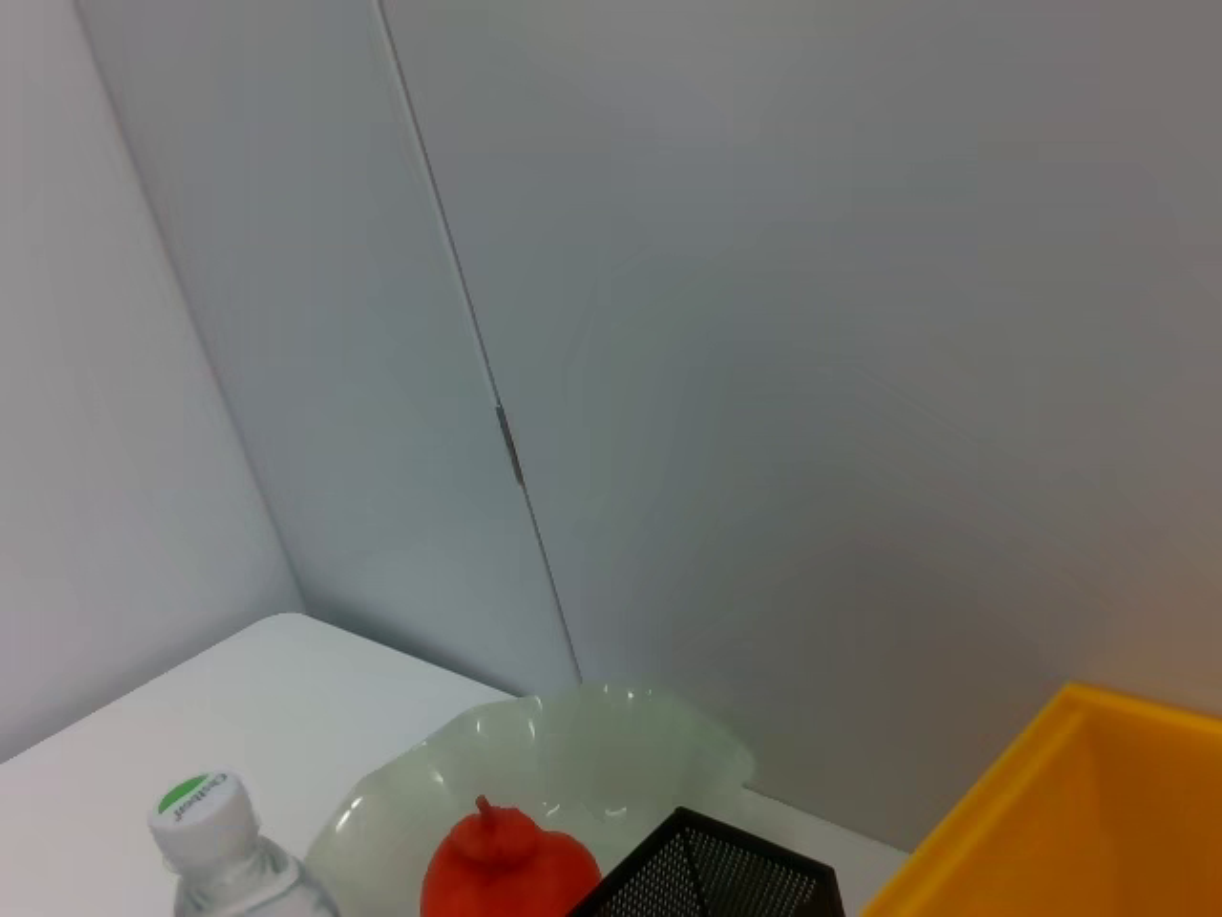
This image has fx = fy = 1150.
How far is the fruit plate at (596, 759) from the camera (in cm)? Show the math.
True size ≈ 21.5 cm
Edges: (315, 840), (742, 745)
Size in pixels = √((742 − 315)² + (840 − 745)²) = 437 px
Depth = focal length × true size ÷ size in pixels = 1150 × 21.5 ÷ 437 = 56.6 cm
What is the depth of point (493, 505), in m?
0.685
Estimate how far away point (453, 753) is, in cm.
62.8
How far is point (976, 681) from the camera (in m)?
0.469
